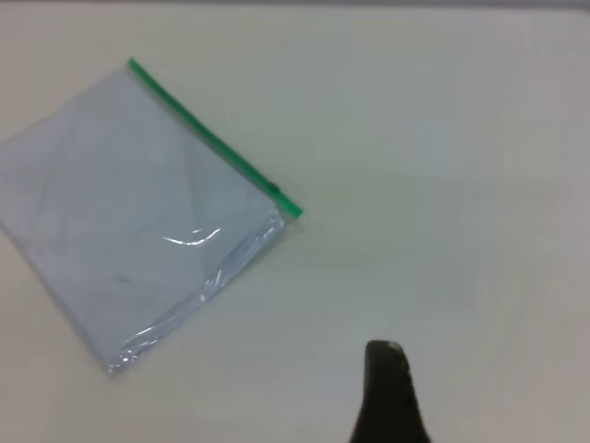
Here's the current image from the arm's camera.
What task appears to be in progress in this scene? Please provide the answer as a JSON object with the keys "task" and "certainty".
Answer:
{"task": "possibly manipulating a clear zip bag, such as opening or closing it", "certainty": "low"}
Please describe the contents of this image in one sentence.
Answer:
A clear plastic bag with a green zip strip lies flat on a pale surface, with a dark gripper part visible at the bottom edge of the view.
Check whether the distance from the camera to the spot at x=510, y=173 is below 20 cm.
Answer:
Nope.
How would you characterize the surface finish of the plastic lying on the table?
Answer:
It is smooth and glossy, with bright reflections and slight wrinkles near one edge.
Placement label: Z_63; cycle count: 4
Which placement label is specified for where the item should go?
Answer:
The label is Z_63.
